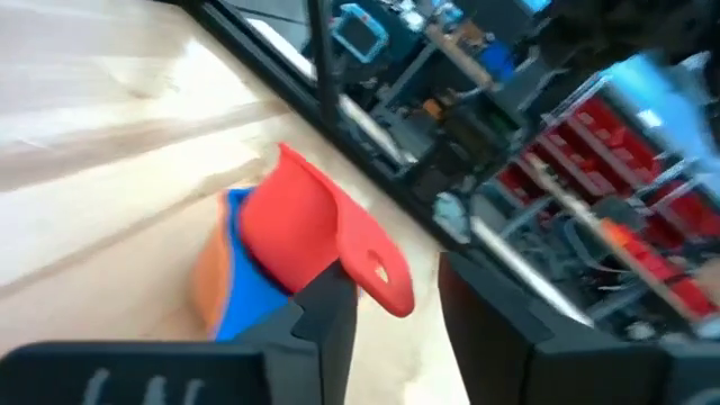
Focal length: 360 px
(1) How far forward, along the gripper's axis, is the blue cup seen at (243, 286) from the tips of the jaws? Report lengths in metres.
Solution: 0.030
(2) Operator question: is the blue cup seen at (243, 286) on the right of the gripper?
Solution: Nope.
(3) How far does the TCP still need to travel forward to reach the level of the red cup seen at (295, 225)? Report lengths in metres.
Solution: 0.033
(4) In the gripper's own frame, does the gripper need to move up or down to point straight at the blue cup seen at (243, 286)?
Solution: down
